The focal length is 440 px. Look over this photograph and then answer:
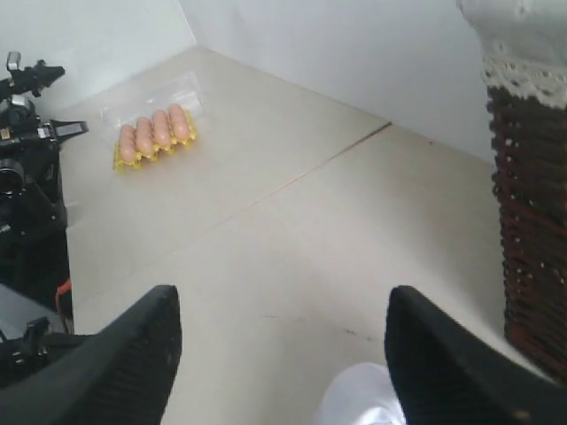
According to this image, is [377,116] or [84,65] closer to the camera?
[377,116]

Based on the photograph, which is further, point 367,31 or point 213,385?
point 367,31

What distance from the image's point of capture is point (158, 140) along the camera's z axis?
1.14 m

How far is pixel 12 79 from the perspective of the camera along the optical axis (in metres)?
1.41

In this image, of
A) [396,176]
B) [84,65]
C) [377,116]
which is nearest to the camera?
[396,176]

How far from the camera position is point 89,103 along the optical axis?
1812 mm

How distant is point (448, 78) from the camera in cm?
70.8

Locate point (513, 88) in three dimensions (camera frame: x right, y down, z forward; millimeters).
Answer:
(145, -67, 276)

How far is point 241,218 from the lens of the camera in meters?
0.82

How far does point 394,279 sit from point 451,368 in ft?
1.76

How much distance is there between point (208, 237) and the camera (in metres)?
0.81

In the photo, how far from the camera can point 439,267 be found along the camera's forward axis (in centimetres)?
58.8

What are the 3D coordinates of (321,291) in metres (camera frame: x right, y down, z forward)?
(0.056, 0.137, 0.618)

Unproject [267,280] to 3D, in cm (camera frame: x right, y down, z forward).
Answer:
(-2.1, 13.1, 66.8)

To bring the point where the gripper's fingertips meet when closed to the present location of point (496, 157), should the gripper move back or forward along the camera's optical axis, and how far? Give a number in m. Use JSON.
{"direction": "forward", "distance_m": 0.212}

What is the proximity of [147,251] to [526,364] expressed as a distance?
636 mm

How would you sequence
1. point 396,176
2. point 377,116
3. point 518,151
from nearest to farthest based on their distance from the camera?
point 518,151
point 396,176
point 377,116

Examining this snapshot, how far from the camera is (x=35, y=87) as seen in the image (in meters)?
1.44

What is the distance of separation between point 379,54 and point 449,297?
1.603 feet

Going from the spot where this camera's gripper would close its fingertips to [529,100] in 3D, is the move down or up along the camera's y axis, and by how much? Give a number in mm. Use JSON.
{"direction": "up", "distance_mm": 90}

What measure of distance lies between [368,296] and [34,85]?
53.07 inches

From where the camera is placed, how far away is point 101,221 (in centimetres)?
97.9

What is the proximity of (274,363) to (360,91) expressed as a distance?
63.3cm

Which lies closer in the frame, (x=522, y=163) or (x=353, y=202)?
(x=522, y=163)

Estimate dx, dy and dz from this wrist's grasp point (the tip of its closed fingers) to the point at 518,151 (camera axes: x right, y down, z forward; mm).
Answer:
(165, -62, 185)

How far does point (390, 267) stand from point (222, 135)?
0.67 metres

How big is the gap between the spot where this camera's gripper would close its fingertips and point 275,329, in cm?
49.2
